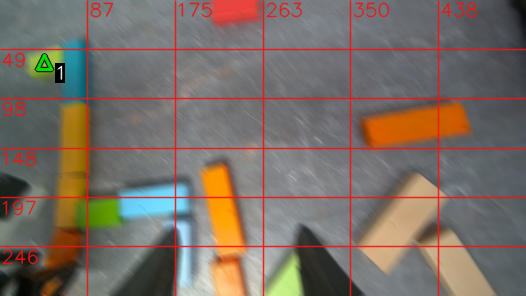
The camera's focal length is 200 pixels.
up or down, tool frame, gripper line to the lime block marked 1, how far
up by 41 mm
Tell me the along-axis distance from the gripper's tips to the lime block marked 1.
about 238 mm
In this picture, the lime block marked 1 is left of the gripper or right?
left
